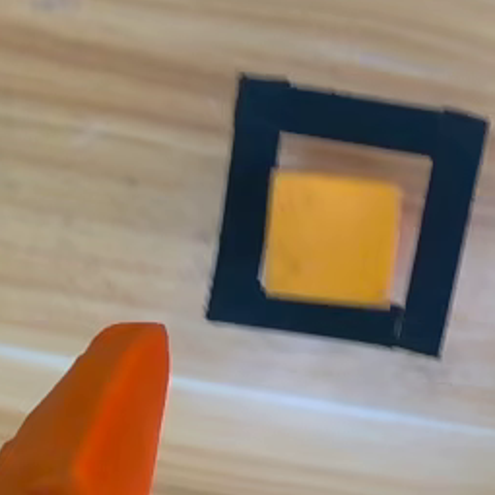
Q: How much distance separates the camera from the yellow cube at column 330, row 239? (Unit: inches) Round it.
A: about 9 in
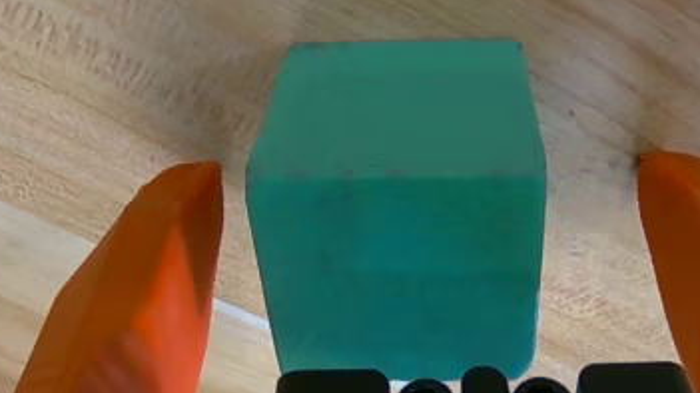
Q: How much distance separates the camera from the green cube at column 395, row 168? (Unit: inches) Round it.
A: about 4 in
